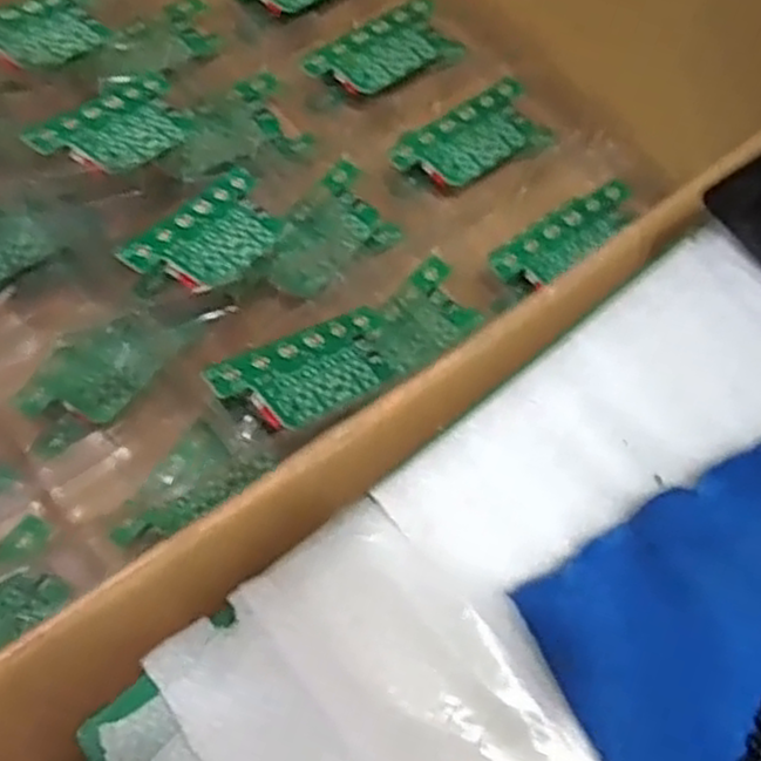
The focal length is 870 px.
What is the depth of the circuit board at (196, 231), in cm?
53.4
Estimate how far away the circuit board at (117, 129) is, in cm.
55.5
